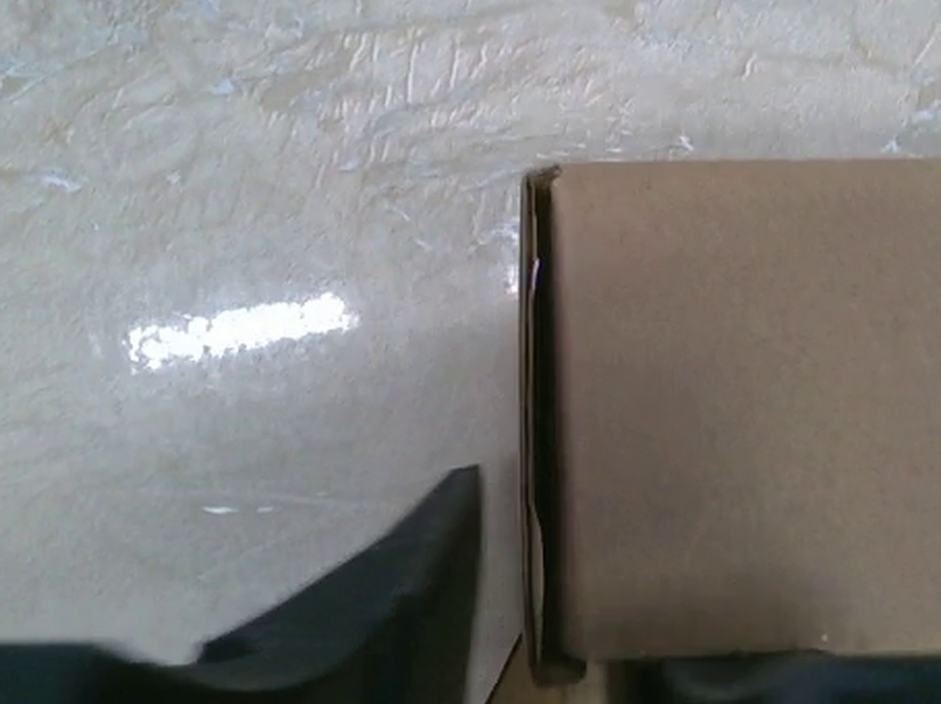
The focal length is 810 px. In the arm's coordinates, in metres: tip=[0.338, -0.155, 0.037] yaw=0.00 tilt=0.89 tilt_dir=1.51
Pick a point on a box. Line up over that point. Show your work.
Box: pixel (890, 404)
Going straight down, the gripper lands at: (538, 491)
Gap right in the image ≈ 0.032 m
Gap up in the image ≈ 0.017 m
Image right, in the arm's axes = (cos(yaw), sin(yaw)) = (cos(0.00), sin(0.00)) = (1.000, 0.000)
Image up, in the arm's axes = (-sin(yaw), cos(yaw)) = (0.000, 1.000)
Move = gap right × image right + gap up × image up = 0.032 × (1.000, 0.000) + 0.017 × (0.000, 1.000) = (0.032, 0.017) m
Target = tip + move = (0.338, -0.155) + (0.032, 0.017) = (0.370, -0.138) m
Length of the move = √(0.032² + 0.017²) = 0.036 m
Lined up to begin with (within 0.02 m)? 0.036 ≥ 0.02, so no
